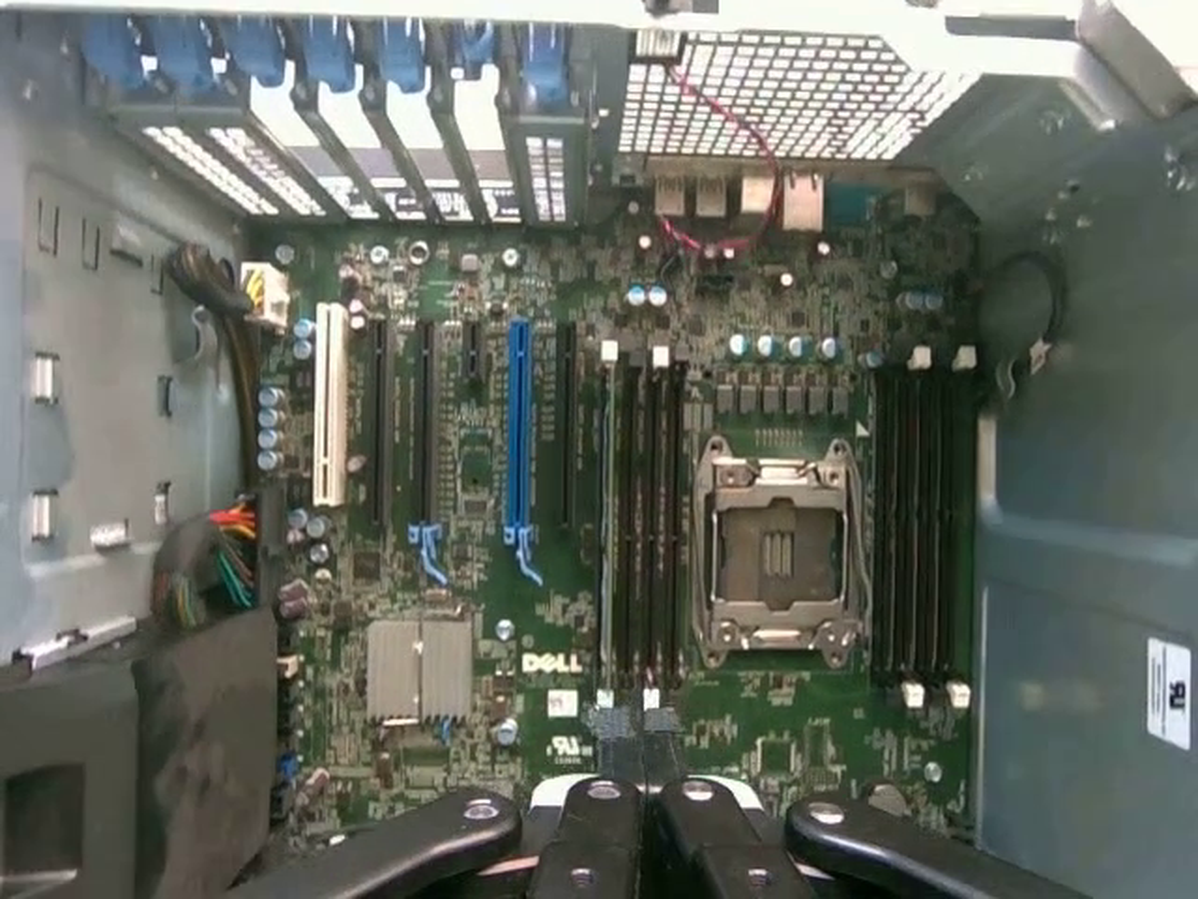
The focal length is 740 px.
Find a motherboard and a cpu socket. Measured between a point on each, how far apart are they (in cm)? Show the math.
Motherboard: pixel (596, 469), depth ≈ 33.3 cm
Cpu socket: pixel (772, 581), depth ≈ 33.3 cm
Difference across the image ≈ 9.4 cm
Depth difference = 33.3 - 33.3 = 0.0 cm
Distance = √(difference across the image² + depth difference²) = √(9.4² + 0.0²) = 9.4 cm
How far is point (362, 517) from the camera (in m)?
0.330
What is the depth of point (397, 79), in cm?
21.4
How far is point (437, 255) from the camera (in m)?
0.332
